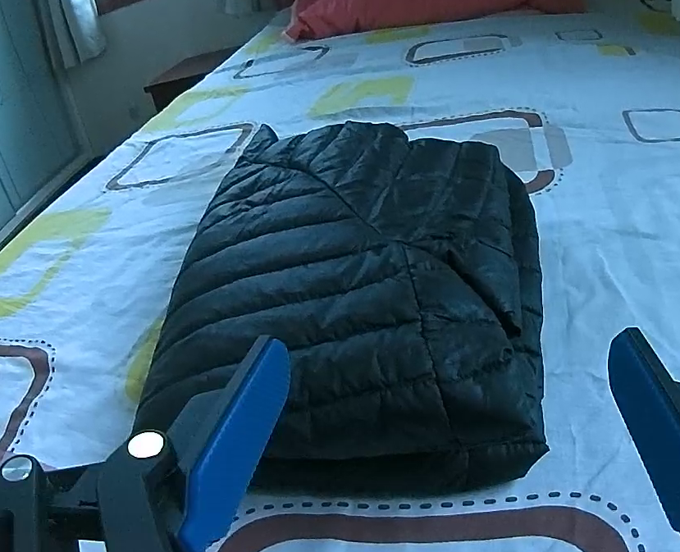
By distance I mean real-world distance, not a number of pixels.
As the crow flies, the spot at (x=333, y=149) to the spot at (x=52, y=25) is 233 centimeters.
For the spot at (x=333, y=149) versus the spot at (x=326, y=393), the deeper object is the spot at (x=333, y=149).
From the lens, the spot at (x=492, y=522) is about 23 centimeters away.
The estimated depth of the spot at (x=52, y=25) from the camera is 193 centimeters.
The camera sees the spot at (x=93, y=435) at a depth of 34 centimeters.
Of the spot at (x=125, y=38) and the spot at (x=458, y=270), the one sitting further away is the spot at (x=125, y=38).
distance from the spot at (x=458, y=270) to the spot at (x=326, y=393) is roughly 10 centimeters
